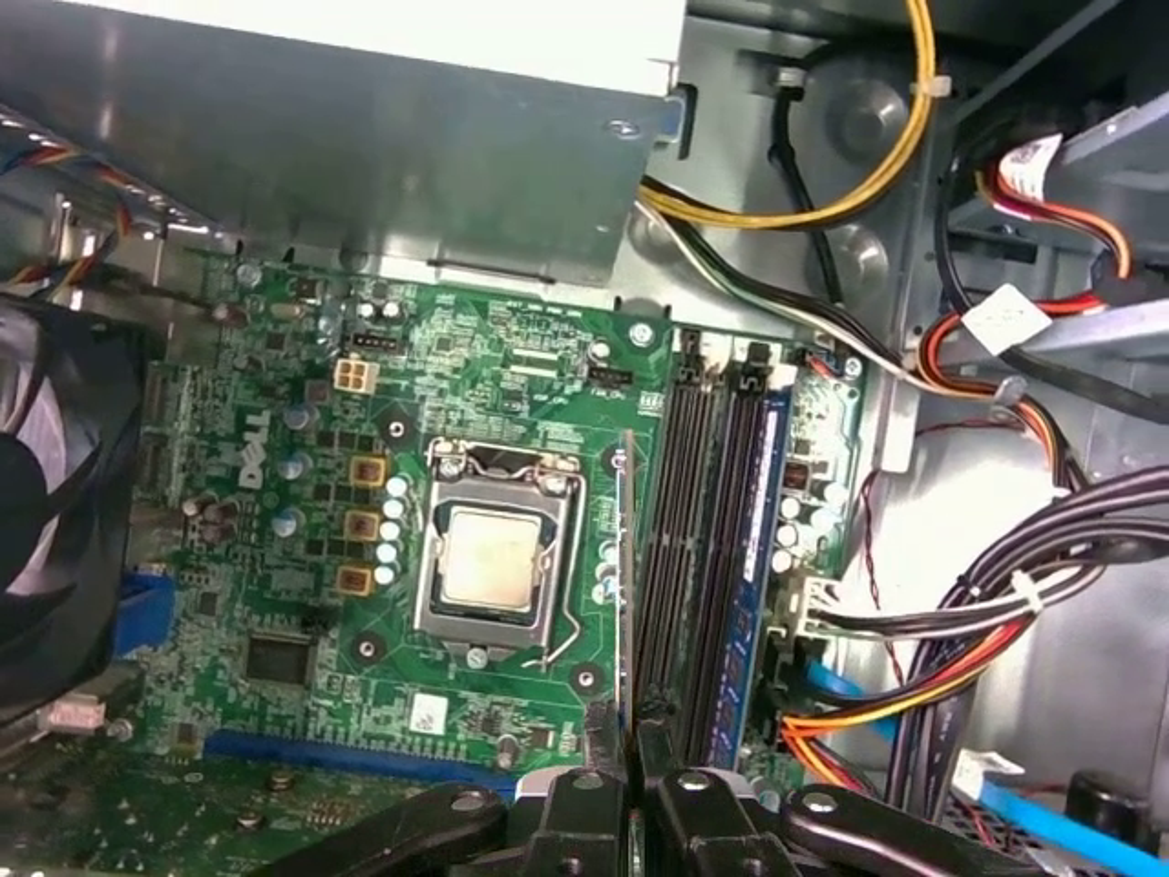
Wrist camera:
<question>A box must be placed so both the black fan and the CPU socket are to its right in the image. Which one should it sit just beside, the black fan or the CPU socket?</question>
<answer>the black fan</answer>
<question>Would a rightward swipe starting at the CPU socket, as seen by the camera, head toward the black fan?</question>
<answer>no</answer>
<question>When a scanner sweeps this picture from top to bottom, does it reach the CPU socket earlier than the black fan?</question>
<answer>no</answer>
